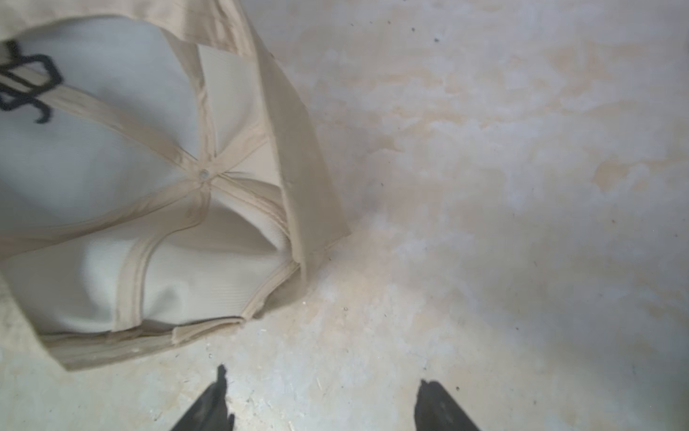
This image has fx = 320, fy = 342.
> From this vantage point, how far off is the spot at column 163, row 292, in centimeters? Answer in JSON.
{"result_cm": 15.1}
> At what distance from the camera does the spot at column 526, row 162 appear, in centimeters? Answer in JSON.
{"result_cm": 21.2}
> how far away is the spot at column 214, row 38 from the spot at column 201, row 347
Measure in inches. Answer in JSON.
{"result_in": 8.3}
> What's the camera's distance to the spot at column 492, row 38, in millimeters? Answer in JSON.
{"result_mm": 239}
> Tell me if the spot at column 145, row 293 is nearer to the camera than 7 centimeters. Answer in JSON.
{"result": false}
